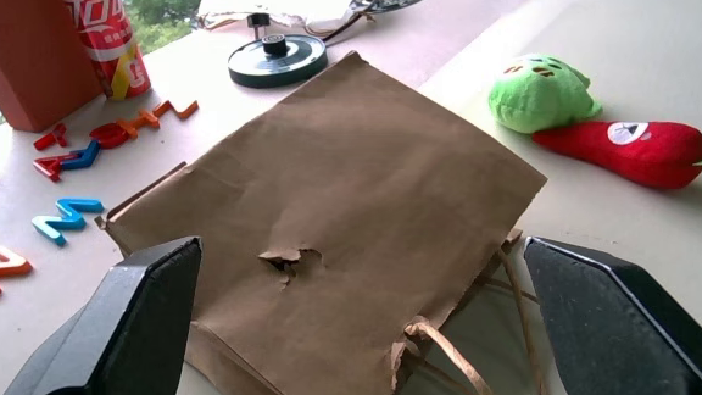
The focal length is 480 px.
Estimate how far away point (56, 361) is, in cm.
6.3
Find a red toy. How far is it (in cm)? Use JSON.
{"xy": [629, 149], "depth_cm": 32.6}
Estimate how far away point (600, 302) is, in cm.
7.8
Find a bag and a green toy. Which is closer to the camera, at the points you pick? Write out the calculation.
Bag: pixel (338, 240), depth ≈ 23.2 cm
Green toy: pixel (539, 93), depth ≈ 35.7 cm
Compare the depths: 23.2 < 35.7
Closer to the camera: bag
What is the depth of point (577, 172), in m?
0.356
